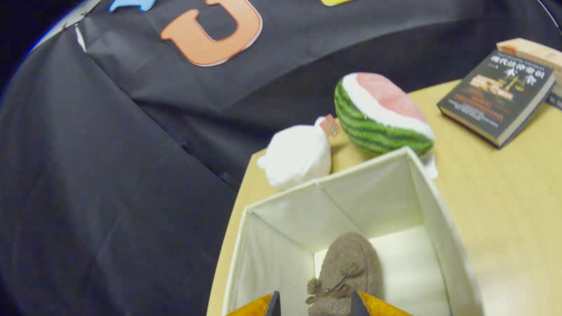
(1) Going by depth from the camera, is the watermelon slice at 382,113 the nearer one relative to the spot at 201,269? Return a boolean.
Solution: true
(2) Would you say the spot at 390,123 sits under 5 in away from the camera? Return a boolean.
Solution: false
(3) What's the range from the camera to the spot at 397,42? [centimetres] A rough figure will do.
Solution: Approximately 52 cm.
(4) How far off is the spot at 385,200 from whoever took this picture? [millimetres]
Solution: Approximately 233 mm.
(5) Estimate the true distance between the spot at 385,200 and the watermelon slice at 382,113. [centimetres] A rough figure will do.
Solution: Straight line: 17 cm.
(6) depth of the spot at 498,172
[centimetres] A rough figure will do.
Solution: Maybe 24 cm.
